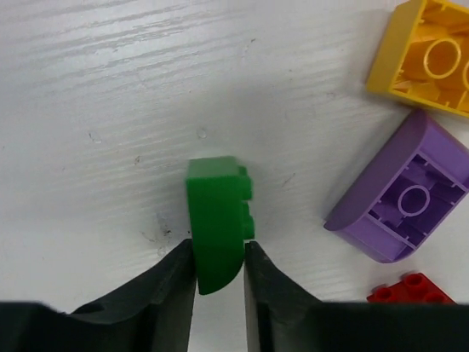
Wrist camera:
The purple brick @ x=424, y=170 is approximately 37 mm in width.
The estimated length of the purple brick @ x=424, y=170 is 56 mm.
The distance from the camera to the purple brick @ x=424, y=170 is 130 mm.
